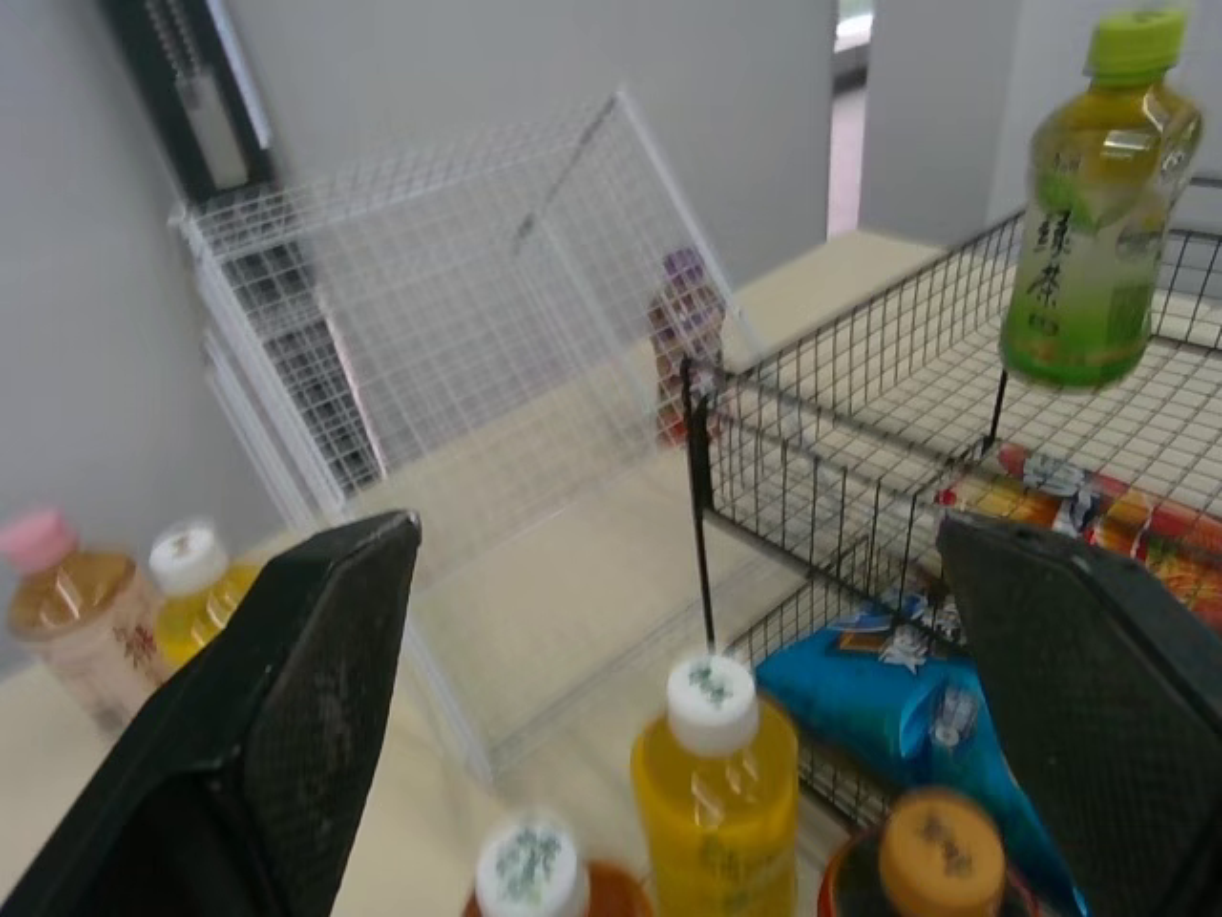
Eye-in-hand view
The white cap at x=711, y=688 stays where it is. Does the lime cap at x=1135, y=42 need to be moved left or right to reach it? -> Left
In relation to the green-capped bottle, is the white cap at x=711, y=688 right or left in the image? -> Left
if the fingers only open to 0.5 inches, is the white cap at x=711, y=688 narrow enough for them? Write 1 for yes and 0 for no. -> 0
